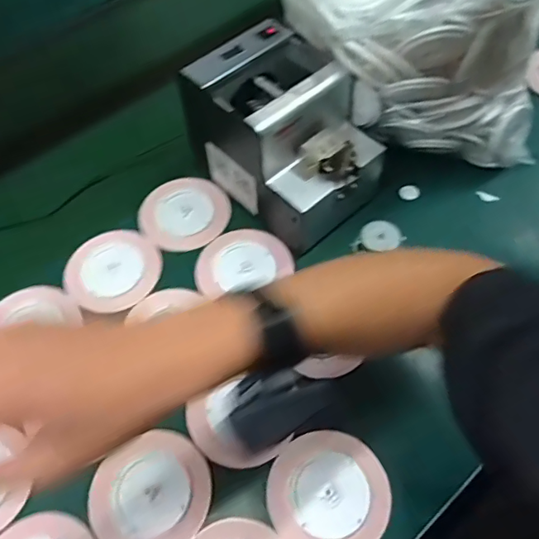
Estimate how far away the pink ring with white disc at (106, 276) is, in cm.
54.7
